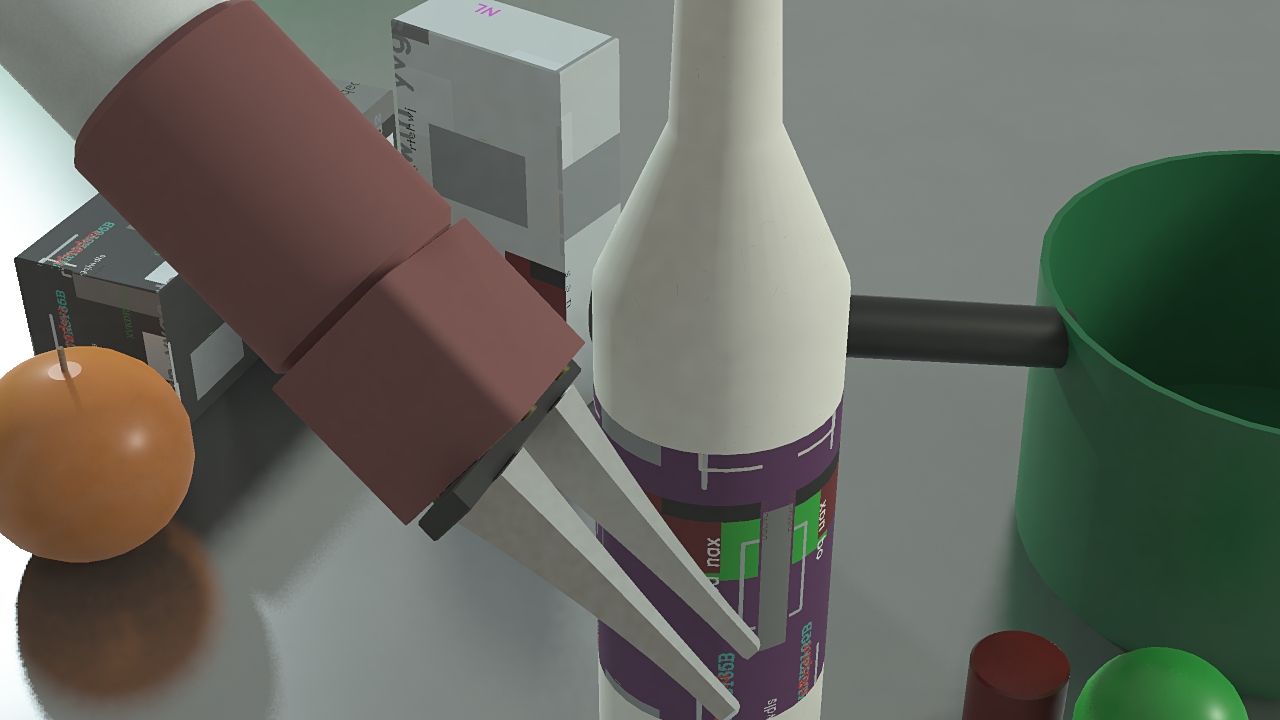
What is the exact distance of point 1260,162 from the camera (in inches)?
30.93

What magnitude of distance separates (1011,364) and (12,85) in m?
0.645

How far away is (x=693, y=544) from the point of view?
58.3cm

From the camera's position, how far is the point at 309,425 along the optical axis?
0.457 meters

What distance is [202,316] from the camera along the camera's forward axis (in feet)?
2.675

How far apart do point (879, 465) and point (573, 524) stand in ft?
1.178

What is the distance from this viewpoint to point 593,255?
800 mm

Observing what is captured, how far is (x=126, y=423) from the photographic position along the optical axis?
71.6 centimetres

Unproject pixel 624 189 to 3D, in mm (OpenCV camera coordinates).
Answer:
(-8, -87, 992)

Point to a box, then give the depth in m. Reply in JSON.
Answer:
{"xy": [517, 139], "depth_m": 0.766}

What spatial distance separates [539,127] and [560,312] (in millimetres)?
83

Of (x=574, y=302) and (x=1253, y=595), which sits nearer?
(x=1253, y=595)

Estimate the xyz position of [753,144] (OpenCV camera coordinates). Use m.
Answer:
(0.031, -0.059, 0.532)

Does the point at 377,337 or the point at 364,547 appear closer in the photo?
the point at 377,337

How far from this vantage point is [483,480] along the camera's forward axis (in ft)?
1.457

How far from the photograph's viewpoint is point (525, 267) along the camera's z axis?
0.799m

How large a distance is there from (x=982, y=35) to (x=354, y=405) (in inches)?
30.14

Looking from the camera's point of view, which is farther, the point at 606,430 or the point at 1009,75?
the point at 1009,75
